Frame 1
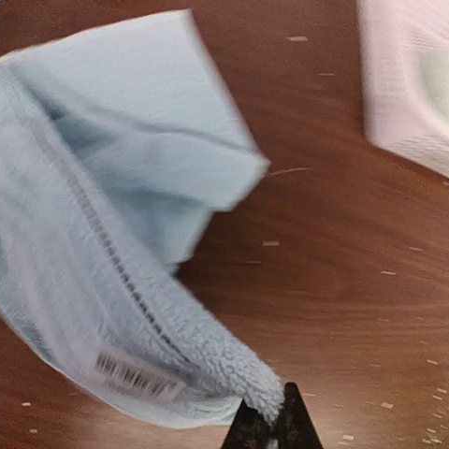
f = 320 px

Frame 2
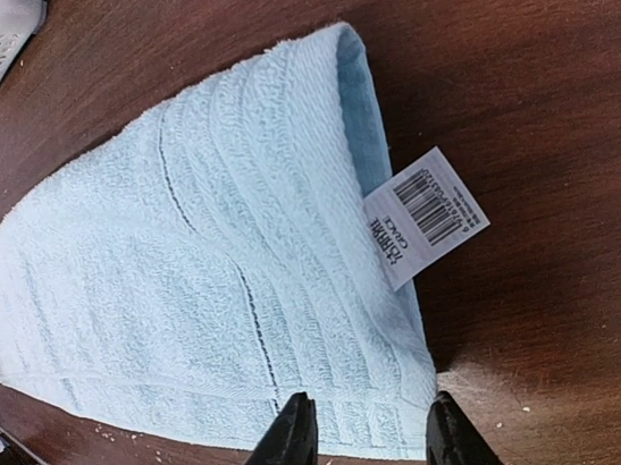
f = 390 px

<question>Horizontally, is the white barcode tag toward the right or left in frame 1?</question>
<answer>left</answer>
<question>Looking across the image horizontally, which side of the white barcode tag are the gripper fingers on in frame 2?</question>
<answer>left</answer>
